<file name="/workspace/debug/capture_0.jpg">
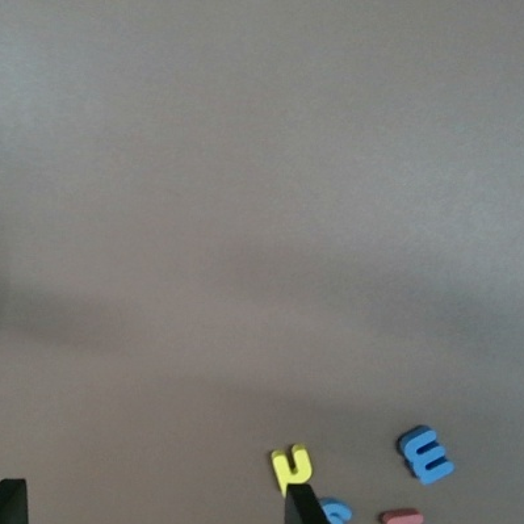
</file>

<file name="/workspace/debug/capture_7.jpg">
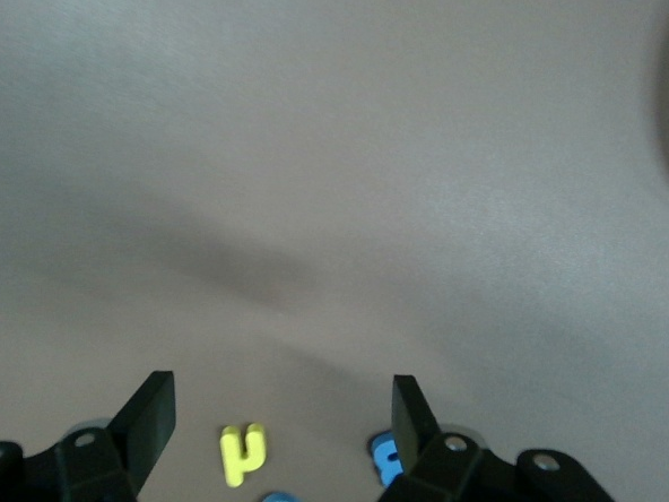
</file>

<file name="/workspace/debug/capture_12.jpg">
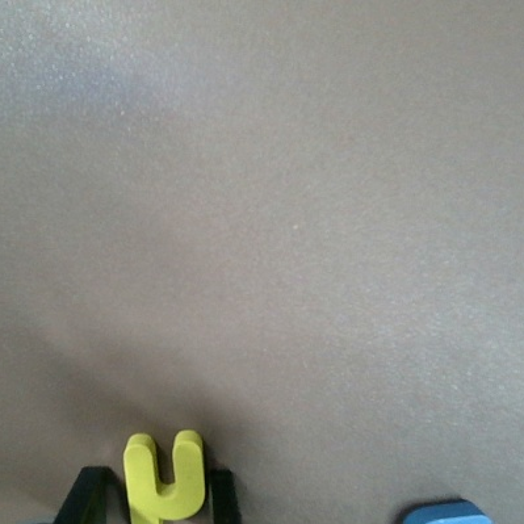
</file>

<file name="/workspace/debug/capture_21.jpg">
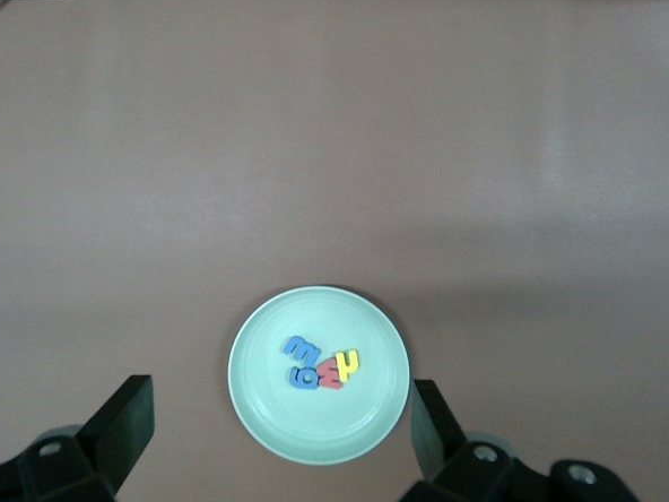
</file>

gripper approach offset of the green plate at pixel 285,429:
32.1 centimeters
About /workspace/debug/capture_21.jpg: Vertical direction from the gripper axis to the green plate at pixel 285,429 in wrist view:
down
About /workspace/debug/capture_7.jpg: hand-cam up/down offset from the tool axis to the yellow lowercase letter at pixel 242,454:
7.1 centimeters down
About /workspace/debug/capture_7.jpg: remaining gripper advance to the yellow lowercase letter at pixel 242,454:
8.1 centimeters
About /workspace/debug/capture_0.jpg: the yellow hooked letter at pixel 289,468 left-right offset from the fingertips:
7.9 centimeters to the right
